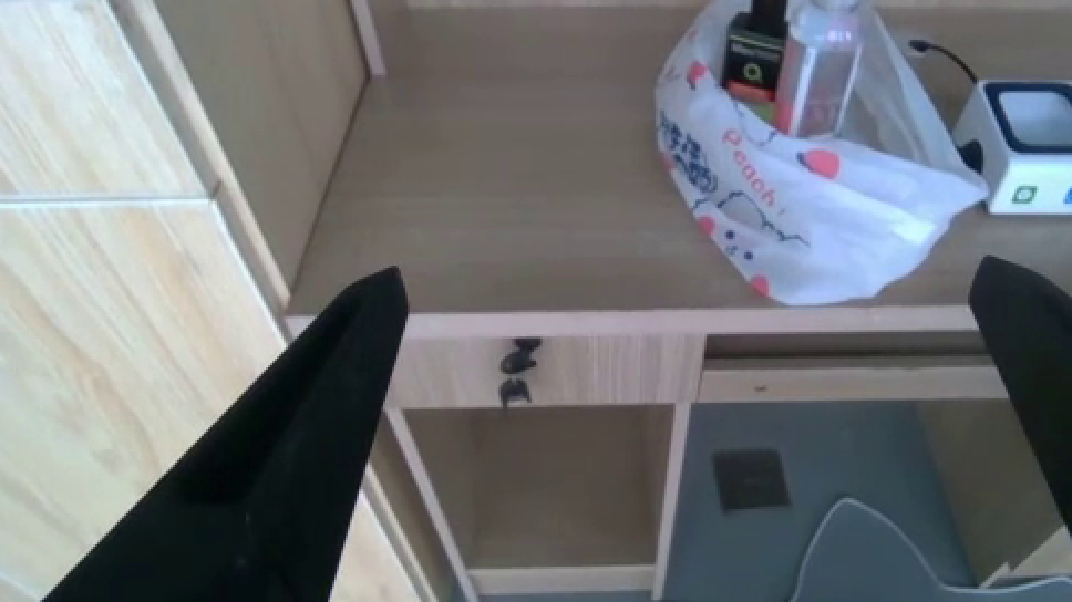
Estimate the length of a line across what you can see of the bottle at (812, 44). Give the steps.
Real size ≈ 5.1 cm
Edge pixels: (786, 40), (860, 53)
Apparent size = √((860 - 786)² + (53 - 40)²) = 75 px
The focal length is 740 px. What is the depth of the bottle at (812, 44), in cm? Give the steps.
Distance from the camera = focal length · real size / apparent size = 740 · 5.1 / 75 = 50.3 cm
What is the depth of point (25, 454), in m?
0.62
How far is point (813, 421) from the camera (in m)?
1.20
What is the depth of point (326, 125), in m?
0.59
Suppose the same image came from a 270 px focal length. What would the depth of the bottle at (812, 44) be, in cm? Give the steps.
Distance from the camera = focal length · real size / apparent size = 270 · 5.1 / 75 = 18.4 cm
